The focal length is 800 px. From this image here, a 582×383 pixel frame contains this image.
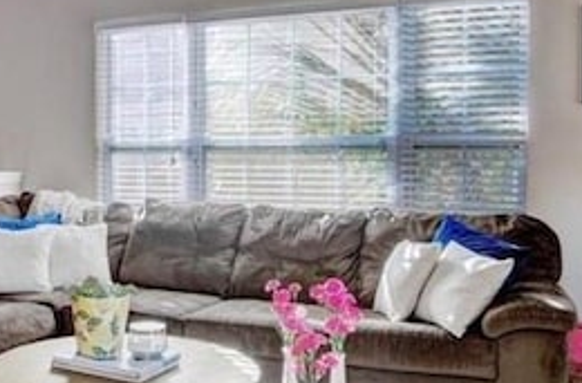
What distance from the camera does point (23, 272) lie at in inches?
153

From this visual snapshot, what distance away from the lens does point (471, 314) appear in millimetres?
3285

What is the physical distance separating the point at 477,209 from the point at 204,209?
55.8 inches

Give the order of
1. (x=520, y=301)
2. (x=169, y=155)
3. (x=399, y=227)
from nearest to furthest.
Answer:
1. (x=520, y=301)
2. (x=399, y=227)
3. (x=169, y=155)

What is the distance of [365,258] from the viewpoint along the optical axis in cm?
399

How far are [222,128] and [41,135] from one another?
1283 millimetres

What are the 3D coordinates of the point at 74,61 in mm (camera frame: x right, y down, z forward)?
(-1405, -848, 5054)

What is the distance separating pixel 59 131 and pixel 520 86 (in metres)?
2.77

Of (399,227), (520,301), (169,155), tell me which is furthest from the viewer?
(169,155)

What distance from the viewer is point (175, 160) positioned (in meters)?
4.92

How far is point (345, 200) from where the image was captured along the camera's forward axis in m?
4.62

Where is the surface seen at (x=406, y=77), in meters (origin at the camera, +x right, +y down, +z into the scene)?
(0.60, -0.62, 4.46)

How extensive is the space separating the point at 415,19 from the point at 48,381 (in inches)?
114

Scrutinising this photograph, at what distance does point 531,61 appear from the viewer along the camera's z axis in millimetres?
4301

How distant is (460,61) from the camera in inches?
173

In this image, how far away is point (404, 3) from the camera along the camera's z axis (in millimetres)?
4449

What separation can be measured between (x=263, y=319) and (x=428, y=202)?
1321 millimetres

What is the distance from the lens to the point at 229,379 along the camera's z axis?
2.53 metres

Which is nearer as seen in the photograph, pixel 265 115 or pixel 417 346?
pixel 417 346

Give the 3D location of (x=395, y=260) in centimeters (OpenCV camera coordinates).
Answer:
(44, 30, 368)

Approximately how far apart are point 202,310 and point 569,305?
1517mm

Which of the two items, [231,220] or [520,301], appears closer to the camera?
[520,301]
